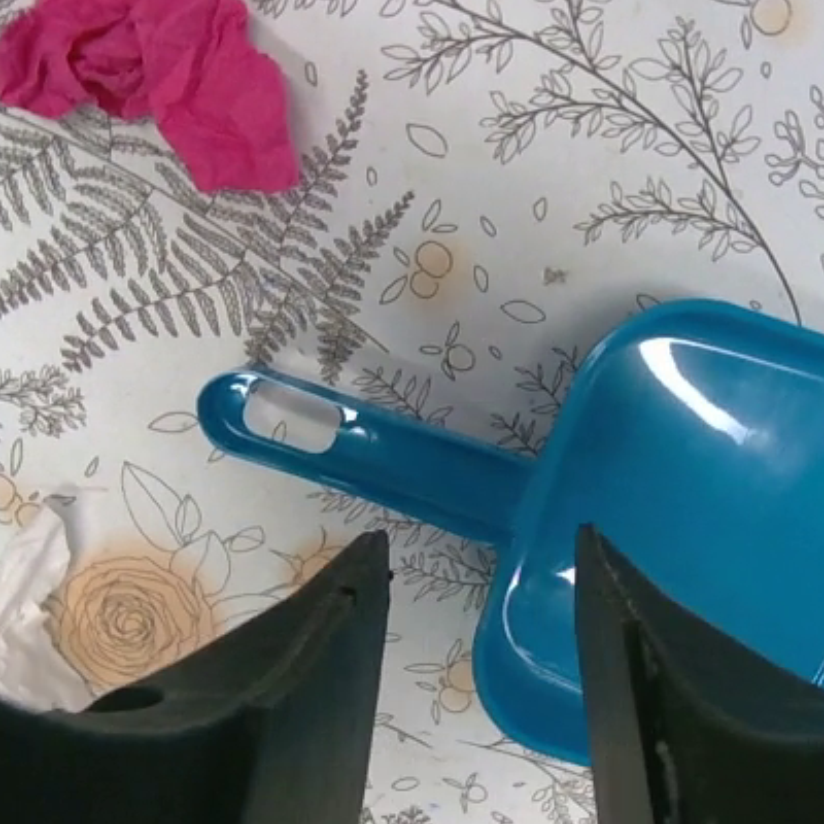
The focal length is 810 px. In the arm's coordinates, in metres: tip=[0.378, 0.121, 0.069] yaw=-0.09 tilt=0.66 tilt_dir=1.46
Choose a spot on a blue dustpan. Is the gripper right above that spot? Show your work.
Blue dustpan: pixel (787, 472)
Where the gripper would land: (481, 487)
Gap right in the picture ≈ 0.075 m
Gap up in the picture ≈ 0.002 m
Picture right, in the arm's axes = (cos(yaw), sin(yaw)) = (cos(-0.09), sin(-0.09)) = (0.996, -0.090)
Picture up, in the arm's axes = (-sin(yaw), cos(yaw)) = (0.090, 0.996)
Move = gap right * picture right + gap up * picture up = 0.075 * (0.996, -0.090) + 0.002 * (0.090, 0.996) = (0.075, -0.005) m
Target = tip + move = (0.378, 0.121) + (0.075, -0.005) = (0.453, 0.116) m
Length of the move = sqrt(0.075^2 + (-0.005)^2) = 0.075 m
Lined up (within 0.02 m)? 0.075 >= 0.02, so no
